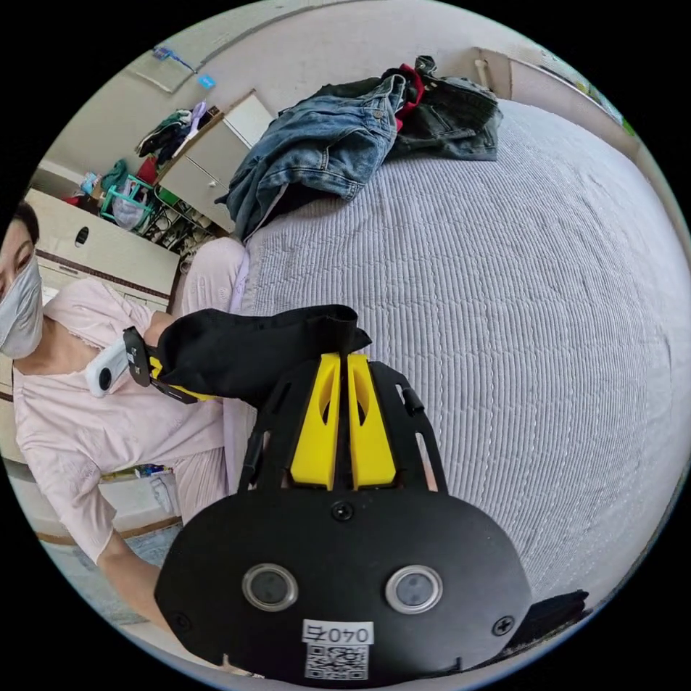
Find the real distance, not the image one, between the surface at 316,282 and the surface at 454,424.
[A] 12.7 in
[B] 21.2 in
A
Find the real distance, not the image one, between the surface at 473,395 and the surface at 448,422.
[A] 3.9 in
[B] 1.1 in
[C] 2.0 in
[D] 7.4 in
C
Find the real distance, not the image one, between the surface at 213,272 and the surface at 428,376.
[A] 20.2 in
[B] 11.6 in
A
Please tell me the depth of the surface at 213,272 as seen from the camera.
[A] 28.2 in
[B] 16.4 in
B
